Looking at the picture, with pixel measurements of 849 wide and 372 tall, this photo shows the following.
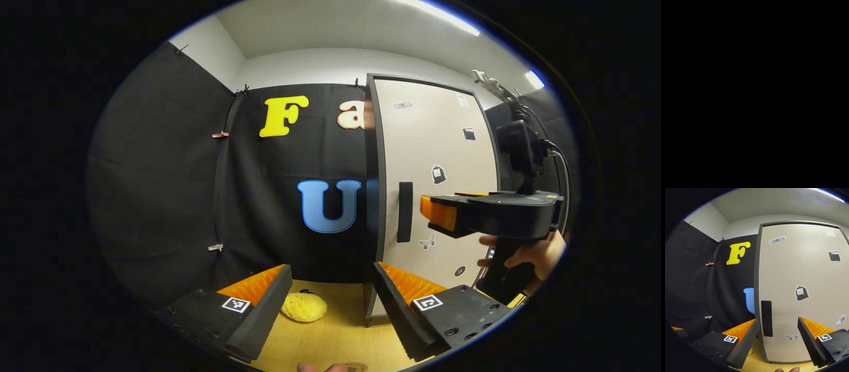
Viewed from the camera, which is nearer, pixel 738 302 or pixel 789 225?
pixel 789 225

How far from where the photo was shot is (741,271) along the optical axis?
0.843 meters

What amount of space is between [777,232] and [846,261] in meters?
0.294

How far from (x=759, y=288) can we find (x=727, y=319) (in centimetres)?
75.8

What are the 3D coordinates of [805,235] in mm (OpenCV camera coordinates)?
(165, -192, 222)

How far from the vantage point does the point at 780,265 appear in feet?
0.825

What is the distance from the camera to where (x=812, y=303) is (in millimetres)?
195

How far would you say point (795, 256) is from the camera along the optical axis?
23.3 cm

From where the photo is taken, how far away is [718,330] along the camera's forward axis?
0.744 meters

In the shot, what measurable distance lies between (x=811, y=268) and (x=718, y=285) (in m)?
0.847

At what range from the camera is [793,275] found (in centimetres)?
23.1

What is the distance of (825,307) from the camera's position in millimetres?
173

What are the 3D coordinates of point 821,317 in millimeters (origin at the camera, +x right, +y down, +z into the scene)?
(193, 137, 176)

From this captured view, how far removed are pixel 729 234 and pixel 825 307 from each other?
4.251 ft

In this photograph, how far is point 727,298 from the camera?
792mm

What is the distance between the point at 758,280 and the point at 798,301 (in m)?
0.149

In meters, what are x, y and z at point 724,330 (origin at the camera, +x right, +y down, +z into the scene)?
(-0.432, 0.657, 0.747)

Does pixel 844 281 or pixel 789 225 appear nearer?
pixel 844 281

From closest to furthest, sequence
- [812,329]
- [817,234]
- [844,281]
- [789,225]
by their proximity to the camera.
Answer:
[812,329] < [844,281] < [817,234] < [789,225]

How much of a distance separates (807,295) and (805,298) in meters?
0.013

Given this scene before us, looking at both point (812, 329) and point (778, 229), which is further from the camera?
point (778, 229)

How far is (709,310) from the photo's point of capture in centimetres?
77.8

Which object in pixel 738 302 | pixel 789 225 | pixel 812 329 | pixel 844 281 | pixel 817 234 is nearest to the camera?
pixel 812 329
